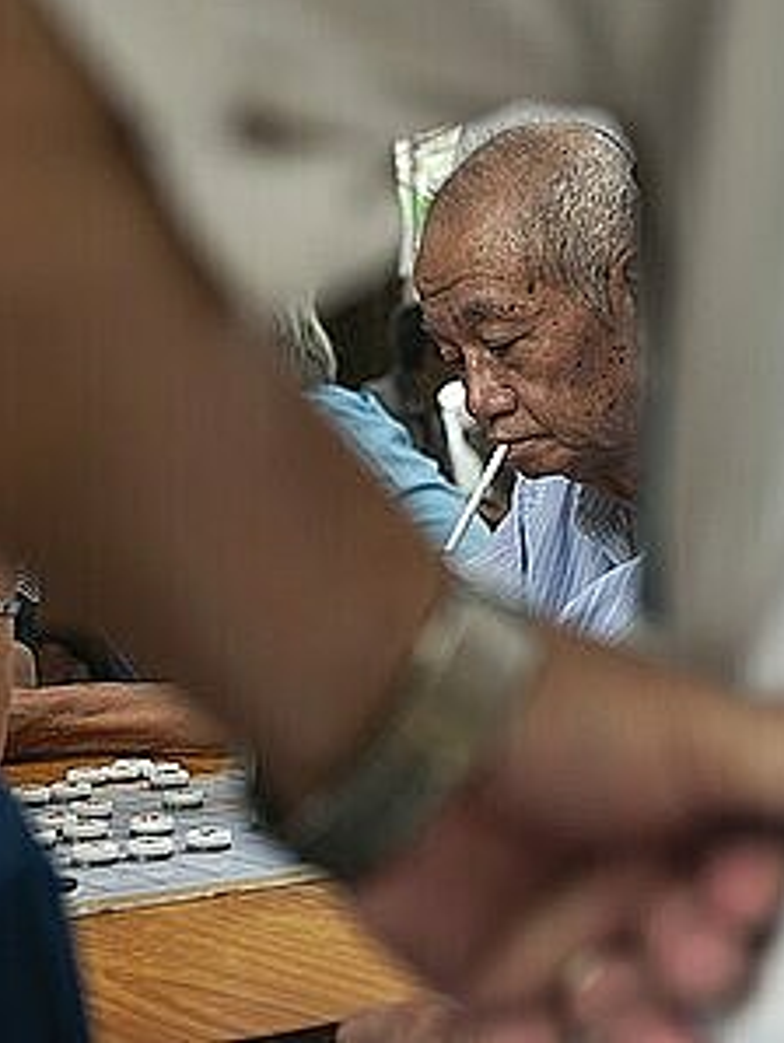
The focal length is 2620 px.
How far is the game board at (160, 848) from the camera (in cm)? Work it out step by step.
Endpoints: (14, 789), (306, 877)
Actual size: about 25.6 cm
Size in the image = sqrt((306 - 14)^2 + (877 - 789)^2) = 305 px
Distance = focal length * actual size / size in the image = 2620 * 25.6 / 305 = 219.9 cm
